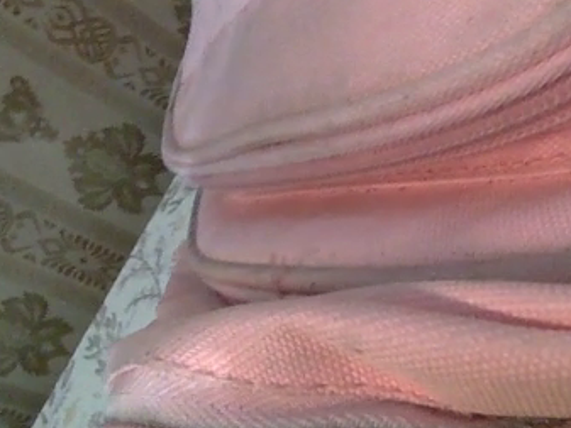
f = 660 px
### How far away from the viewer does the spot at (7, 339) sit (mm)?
499 millimeters

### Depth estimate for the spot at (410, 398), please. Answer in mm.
72 millimeters

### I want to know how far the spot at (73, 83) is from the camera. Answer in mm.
478 millimeters

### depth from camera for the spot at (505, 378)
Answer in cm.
6.6 centimeters

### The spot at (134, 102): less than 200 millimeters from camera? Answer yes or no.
no

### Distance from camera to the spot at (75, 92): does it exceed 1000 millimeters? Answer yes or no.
no

